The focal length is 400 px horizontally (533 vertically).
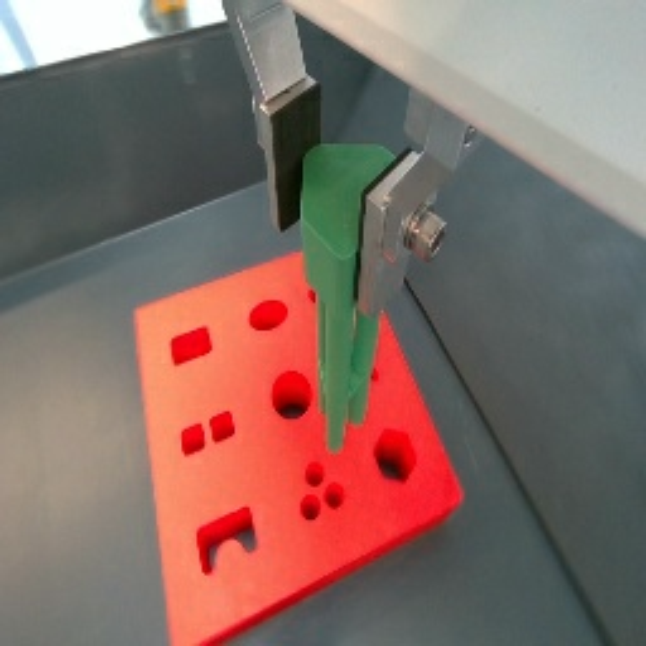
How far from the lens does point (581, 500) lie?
0.331 m

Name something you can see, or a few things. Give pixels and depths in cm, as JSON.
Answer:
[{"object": "board", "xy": [182, 483], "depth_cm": 30.8}]

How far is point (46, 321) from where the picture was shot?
0.425 m

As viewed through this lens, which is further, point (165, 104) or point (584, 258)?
point (165, 104)

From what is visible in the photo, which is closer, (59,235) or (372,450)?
(372,450)

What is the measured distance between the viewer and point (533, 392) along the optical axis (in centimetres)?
36.3

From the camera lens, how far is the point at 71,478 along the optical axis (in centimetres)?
35.4

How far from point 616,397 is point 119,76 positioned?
0.521 meters

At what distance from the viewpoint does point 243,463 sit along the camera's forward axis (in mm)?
317

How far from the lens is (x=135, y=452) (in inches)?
14.46

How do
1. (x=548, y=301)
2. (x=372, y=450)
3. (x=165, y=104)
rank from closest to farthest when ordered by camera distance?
(x=372, y=450)
(x=548, y=301)
(x=165, y=104)

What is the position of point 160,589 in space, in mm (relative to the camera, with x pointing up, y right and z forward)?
(-164, -127, 320)

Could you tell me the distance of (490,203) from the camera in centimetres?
40.5

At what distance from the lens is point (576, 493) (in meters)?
0.334

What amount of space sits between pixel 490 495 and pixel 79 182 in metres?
0.493

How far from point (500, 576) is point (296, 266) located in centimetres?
28.4

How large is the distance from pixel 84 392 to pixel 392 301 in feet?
1.099

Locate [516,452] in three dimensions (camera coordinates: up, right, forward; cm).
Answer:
(-9.2, 18.9, 36.9)
